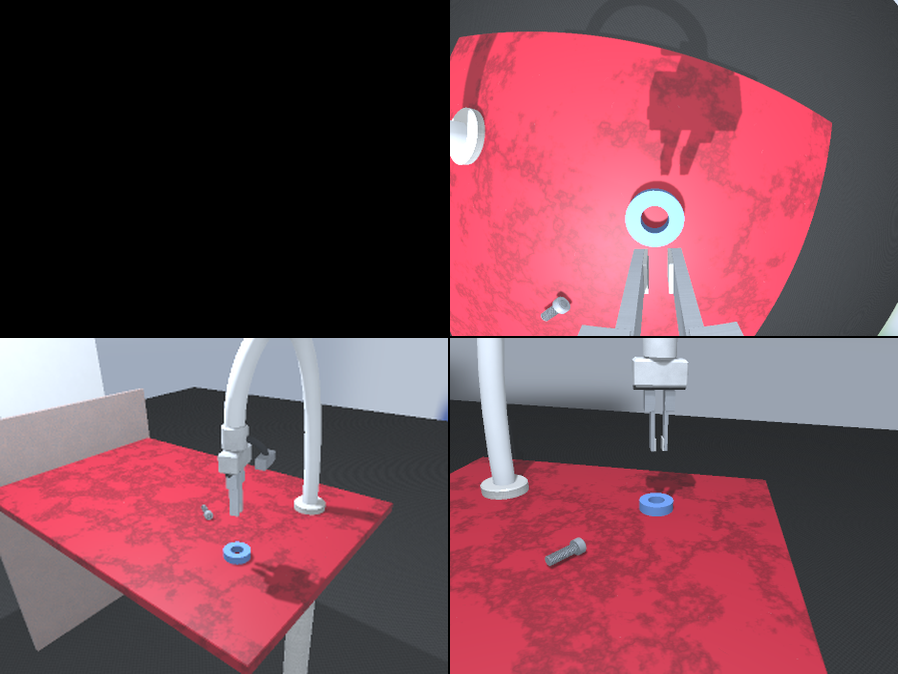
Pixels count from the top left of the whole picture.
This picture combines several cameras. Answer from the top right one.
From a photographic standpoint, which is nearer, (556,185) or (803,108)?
(556,185)

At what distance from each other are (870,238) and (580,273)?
218.7 centimetres

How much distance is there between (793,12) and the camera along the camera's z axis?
105.8 cm

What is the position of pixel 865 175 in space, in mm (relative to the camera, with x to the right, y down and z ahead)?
(1524, 52, 1153)

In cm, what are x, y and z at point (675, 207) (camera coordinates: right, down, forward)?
(0.2, 4.4, 22.5)

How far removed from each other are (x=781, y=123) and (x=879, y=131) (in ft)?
6.326

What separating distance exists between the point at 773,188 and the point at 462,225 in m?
0.507

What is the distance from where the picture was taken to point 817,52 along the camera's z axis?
42.53 inches

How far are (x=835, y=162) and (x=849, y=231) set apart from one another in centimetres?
59.2

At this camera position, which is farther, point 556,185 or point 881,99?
point 881,99

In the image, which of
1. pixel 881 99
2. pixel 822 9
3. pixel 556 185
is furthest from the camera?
pixel 881 99

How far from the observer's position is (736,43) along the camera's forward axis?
3.344 feet

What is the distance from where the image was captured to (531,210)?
0.226 m

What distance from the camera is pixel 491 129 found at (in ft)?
0.707

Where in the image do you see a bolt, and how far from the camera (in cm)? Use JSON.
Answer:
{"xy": [558, 308], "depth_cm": 20.9}

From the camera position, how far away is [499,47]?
21.0 centimetres

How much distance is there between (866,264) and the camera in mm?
1210

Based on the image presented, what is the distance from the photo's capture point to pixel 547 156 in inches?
8.93
